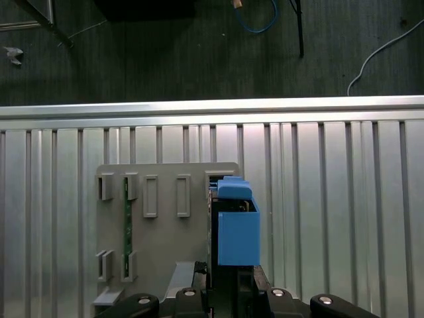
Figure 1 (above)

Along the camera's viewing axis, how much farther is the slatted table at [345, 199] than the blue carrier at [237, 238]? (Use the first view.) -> 26.2 cm.
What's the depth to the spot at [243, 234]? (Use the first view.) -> 12.0 cm.
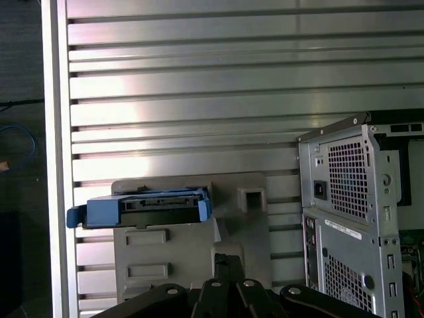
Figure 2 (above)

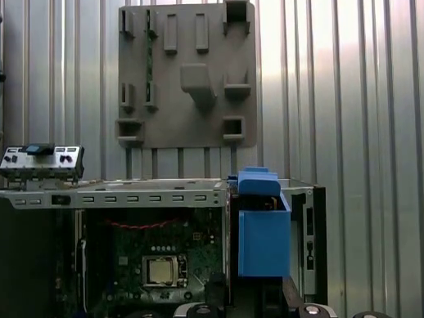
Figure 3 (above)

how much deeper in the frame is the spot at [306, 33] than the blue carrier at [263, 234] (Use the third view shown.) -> 35.9 cm.
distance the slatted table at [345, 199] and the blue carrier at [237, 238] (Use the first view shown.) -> 32.1 cm.
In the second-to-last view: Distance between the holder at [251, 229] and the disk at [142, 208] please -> 19.8 cm.
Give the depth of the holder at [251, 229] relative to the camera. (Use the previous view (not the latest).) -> 37.1 cm.
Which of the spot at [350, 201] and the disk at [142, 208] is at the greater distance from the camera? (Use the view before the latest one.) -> The spot at [350, 201].
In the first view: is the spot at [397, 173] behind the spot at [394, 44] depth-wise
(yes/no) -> No.
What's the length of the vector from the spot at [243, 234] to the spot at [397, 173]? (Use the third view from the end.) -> 36.8 cm.
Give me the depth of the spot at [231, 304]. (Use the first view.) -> 12.3 cm.
